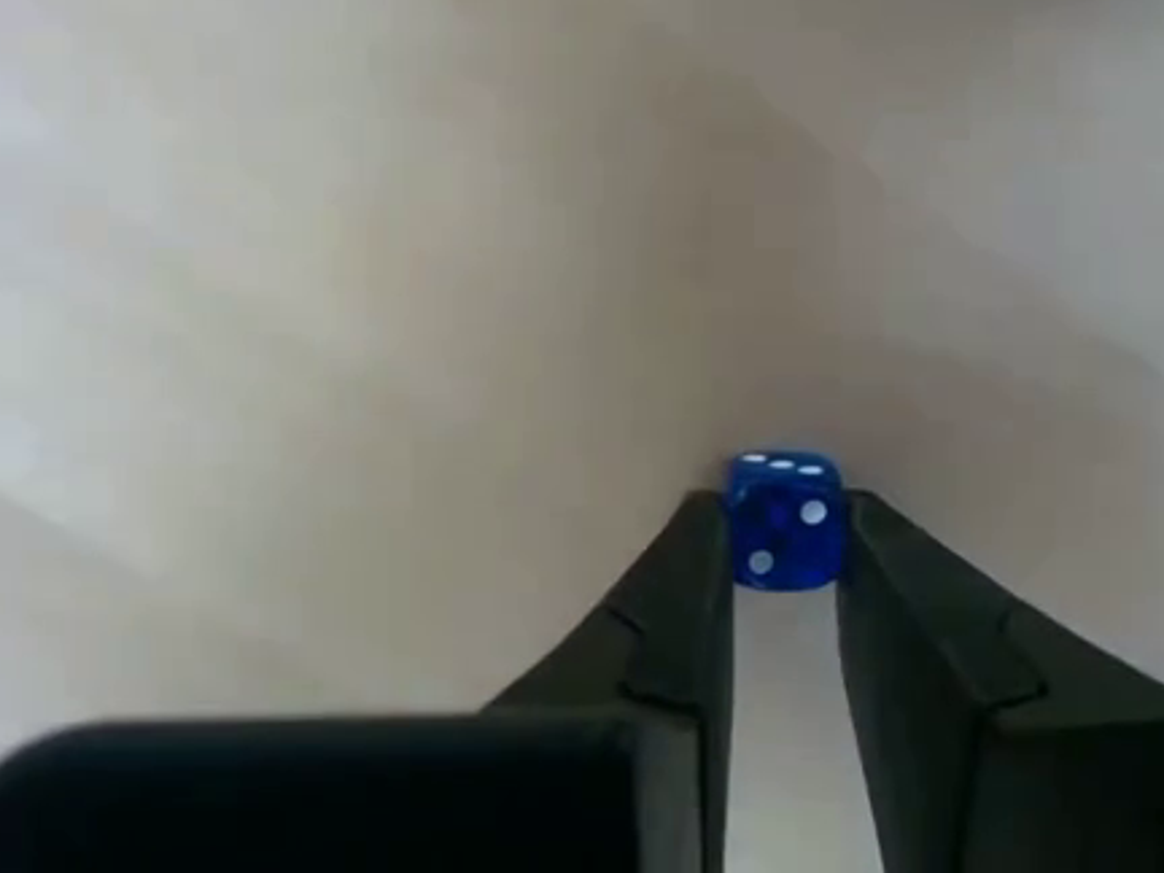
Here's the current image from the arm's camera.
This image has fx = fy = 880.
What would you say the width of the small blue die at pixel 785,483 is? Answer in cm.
Roughly 1.3 centimetres.
